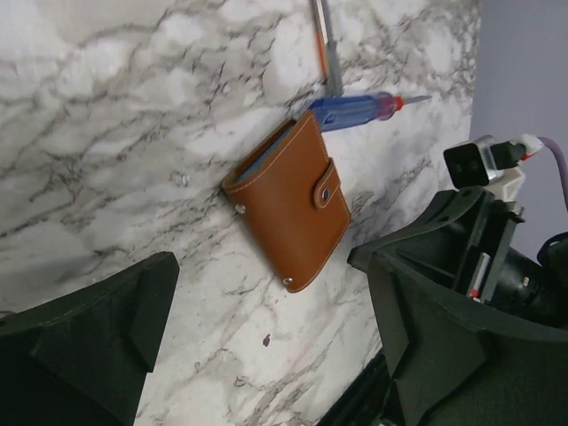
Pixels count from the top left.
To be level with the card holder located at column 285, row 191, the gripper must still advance 6.6 centimeters.
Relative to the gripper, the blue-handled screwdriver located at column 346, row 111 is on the right.
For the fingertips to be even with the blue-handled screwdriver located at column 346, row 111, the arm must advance 13.4 centimeters.
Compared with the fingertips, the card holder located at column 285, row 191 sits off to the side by 0.6 centimeters right.
